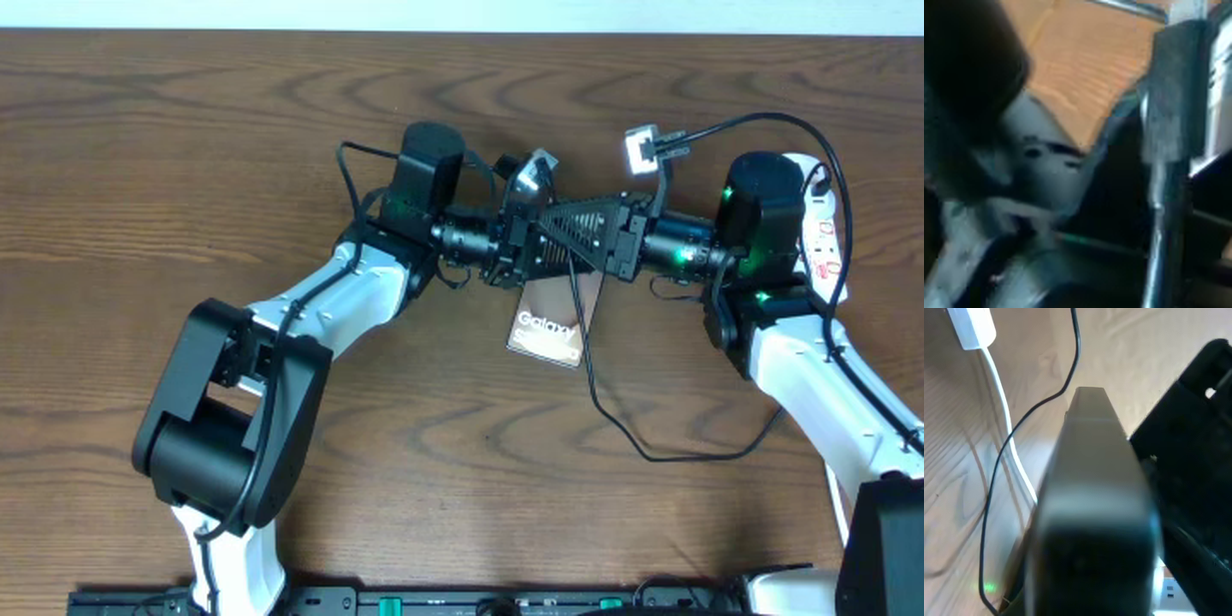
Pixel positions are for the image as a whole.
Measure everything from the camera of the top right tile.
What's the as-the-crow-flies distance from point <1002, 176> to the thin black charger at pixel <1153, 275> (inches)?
The Euclidean distance from point <1002, 176> to the thin black charger at pixel <1153, 275> measures 3.2 in.
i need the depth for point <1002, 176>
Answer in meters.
Point <1002, 176> is at a depth of 0.165 m.
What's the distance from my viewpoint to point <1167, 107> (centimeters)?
Along the camera's viewing axis, point <1167, 107> is 9.2 cm out.
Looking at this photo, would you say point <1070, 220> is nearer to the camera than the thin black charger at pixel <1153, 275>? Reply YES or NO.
NO
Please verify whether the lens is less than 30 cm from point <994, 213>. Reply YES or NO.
YES
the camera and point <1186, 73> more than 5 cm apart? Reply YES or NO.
YES
